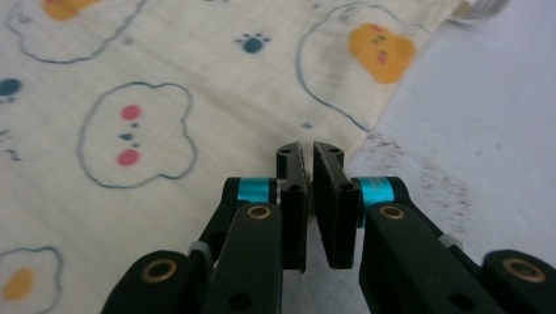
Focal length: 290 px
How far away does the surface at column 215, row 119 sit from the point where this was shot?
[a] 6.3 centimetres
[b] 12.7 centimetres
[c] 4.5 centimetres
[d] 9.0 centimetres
[b]
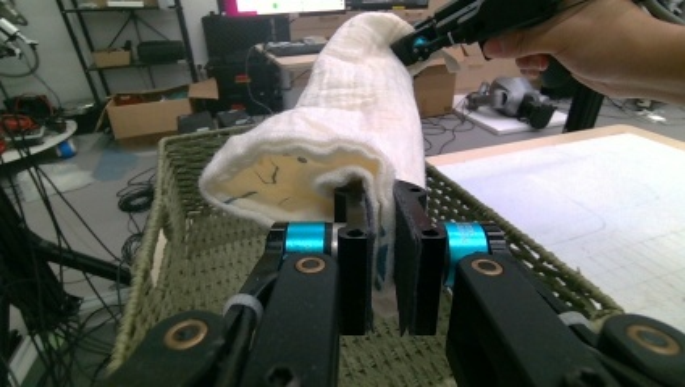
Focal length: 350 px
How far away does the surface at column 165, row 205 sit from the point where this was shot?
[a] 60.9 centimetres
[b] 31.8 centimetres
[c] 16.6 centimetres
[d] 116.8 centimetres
[b]
